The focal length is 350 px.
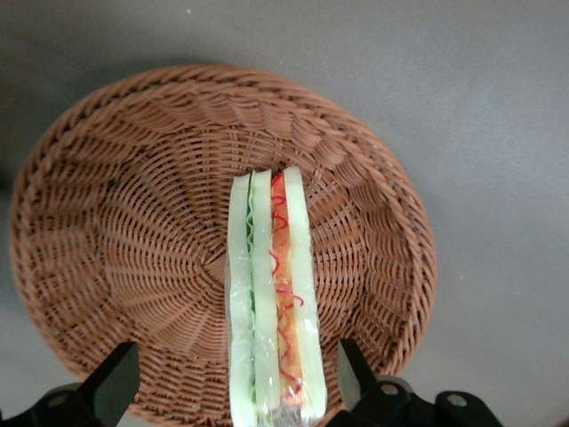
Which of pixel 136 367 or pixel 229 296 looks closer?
pixel 136 367

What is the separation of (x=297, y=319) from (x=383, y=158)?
103 millimetres

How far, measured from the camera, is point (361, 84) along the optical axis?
23.4 centimetres

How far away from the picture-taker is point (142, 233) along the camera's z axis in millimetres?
266

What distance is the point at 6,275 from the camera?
30.8cm

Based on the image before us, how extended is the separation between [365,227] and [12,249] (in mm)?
248

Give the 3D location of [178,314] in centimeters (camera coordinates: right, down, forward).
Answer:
(-9.2, 8.2, 29.2)

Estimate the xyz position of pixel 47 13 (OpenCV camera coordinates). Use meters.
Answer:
(-0.159, -0.135, 0.229)

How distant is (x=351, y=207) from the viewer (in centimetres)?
25.4

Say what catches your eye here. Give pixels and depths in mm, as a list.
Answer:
- basket (133, 222): 263 mm
- sandwich (271, 293): 192 mm

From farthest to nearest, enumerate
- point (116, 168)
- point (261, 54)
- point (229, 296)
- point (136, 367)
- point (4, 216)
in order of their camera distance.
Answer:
1. point (4, 216)
2. point (116, 168)
3. point (261, 54)
4. point (229, 296)
5. point (136, 367)

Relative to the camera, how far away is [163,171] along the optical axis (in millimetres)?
249

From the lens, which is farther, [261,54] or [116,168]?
[116,168]

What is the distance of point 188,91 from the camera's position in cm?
19.1

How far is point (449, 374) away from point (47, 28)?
42.7 centimetres

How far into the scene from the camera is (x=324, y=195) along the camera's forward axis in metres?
0.249

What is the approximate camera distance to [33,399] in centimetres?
36.4

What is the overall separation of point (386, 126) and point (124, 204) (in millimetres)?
201
